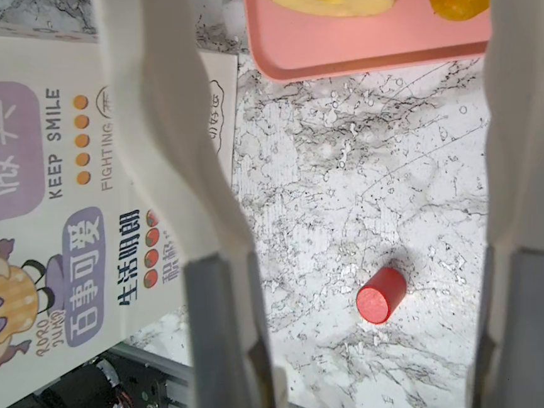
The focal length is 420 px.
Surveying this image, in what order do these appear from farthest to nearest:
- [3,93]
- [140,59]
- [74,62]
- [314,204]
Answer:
[314,204] → [74,62] → [3,93] → [140,59]

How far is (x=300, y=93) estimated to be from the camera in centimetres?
36.4

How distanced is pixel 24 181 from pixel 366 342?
27.2 centimetres

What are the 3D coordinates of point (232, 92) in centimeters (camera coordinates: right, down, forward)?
(-3.2, -9.8, 40.3)

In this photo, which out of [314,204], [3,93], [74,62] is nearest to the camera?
[3,93]

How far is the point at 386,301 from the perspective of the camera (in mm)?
313

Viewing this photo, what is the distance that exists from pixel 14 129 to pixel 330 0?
199mm

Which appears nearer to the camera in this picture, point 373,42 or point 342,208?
point 373,42

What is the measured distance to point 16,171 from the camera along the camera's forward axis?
28.4 centimetres

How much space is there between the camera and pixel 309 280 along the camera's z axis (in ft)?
1.319

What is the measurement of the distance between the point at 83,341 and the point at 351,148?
0.231m

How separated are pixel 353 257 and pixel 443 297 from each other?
8.3cm

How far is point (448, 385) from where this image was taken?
0.336 metres

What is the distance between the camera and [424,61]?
27.4 centimetres

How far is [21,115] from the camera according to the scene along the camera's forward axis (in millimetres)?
278

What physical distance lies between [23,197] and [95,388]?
14.79 inches

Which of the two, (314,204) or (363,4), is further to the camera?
(314,204)

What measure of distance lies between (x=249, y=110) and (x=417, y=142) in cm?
16.5

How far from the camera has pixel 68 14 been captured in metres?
0.537

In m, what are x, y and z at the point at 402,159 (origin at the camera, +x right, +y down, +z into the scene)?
(0.103, -0.032, 0.317)

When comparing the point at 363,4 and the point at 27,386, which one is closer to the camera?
the point at 363,4

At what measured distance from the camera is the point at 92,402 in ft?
1.942

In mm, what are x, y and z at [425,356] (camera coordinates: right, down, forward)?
(129, 118, 343)
